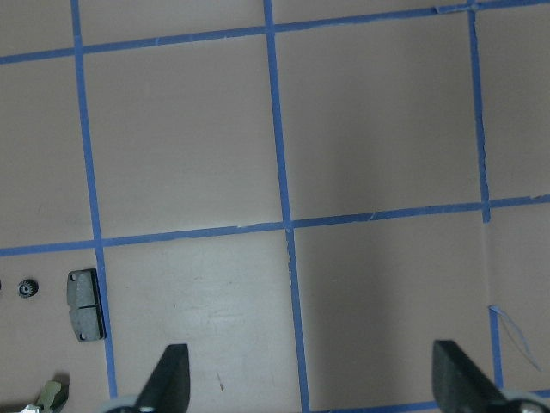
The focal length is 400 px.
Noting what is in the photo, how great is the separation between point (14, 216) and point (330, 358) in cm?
43.9

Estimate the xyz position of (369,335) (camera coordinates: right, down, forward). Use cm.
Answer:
(11.5, 15.8, 49.6)

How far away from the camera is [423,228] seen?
19.34 inches

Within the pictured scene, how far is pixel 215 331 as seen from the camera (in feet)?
1.647

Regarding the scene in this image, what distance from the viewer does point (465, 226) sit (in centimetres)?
49.0

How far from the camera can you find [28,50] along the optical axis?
1.633ft

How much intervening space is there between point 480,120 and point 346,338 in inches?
12.40

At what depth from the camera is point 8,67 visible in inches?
19.67

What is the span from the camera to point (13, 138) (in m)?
0.502

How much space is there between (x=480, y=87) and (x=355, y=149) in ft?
0.554

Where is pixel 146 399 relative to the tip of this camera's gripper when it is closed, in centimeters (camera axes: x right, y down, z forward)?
(-4.9, -0.4, -4.9)

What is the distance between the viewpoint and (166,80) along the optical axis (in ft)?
1.623

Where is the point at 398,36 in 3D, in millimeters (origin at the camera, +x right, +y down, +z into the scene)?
(147, -209, 485)

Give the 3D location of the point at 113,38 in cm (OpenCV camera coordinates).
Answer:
(-20.4, -21.1, 49.5)

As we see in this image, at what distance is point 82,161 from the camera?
1.643ft

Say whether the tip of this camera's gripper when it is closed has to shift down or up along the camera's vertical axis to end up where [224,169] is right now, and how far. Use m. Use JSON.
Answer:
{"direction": "up", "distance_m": 0.106}

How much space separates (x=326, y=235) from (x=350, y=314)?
4.06 inches

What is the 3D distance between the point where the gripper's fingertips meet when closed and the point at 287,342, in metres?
0.357

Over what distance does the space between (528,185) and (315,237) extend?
26.7cm

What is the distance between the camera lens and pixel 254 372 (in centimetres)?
50.2

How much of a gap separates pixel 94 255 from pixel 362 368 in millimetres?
364

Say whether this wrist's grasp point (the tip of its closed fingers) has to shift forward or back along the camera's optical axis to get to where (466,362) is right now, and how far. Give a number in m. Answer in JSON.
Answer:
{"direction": "back", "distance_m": 0.034}
